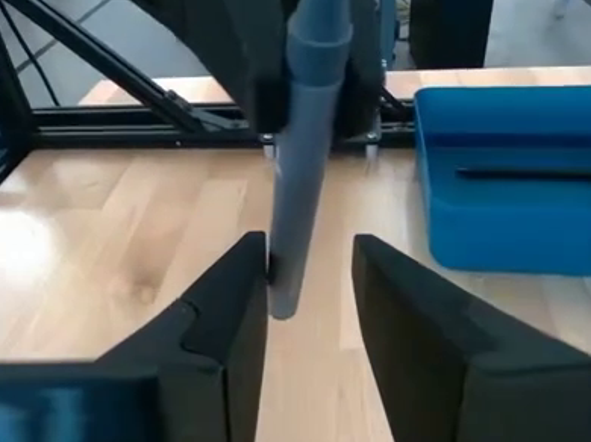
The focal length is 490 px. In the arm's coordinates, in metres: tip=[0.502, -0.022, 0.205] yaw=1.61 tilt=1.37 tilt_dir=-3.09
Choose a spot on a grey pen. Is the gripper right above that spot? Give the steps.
Grey pen: at (303, 115)
Spot straight below the gripper: (320, 255)
Offset right in the picture ~ -0.002 m
Offset up in the picture ~ -0.017 m, ignoring height (the point only appears above the landing spot because of the viewpoint)
Picture right, in the arm's axes = (cos(yaw), sin(yaw)) = (cos(1.61), sin(1.61)) = (-0.039, 0.999)
Picture up, in the arm's axes = (-sin(yaw), cos(yaw)) = (-0.999, -0.039)
Move = offset right * picture right + offset up * picture up = -0.002 * (-0.039, 0.999) + (-0.017) * (-0.999, -0.039) = (0.017, -0.001) m
Goal = tip + move = (0.502, -0.022) + (0.017, -0.001) = (0.519, -0.023) m
Distance to move = sqrt(0.017**2 + (-0.001)**2) = 0.017 m
Lined up (within 0.02 m)? 0.017 < 0.02, so yes
